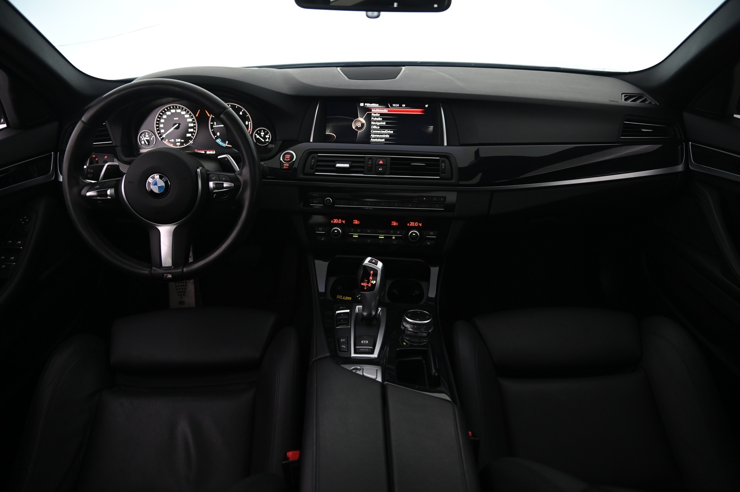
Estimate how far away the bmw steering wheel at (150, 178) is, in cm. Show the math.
Edge pixels: (160, 78), (162, 279)
Actual span ≈ 38.9 cm
Apparent span = √((162 - 160)² + (279 - 78)²) = 201 px
Focal length ≈ 490 px
Depth = focal length · actual span / apparent span = 490 · 38.9 / 201 = 94.8 cm
